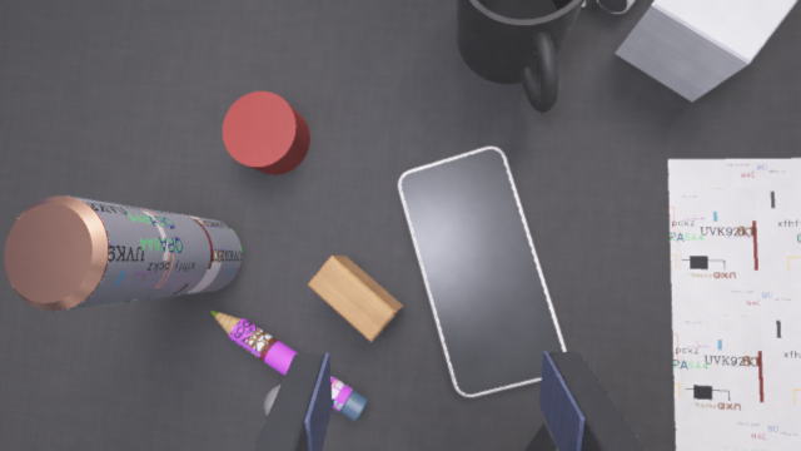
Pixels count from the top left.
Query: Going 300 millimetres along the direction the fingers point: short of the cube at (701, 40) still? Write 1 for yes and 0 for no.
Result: 0
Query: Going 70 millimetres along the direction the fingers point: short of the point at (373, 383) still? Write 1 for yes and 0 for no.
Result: 1
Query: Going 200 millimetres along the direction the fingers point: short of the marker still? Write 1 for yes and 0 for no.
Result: 0
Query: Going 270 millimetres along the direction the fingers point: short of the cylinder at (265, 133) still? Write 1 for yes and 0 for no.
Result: 0
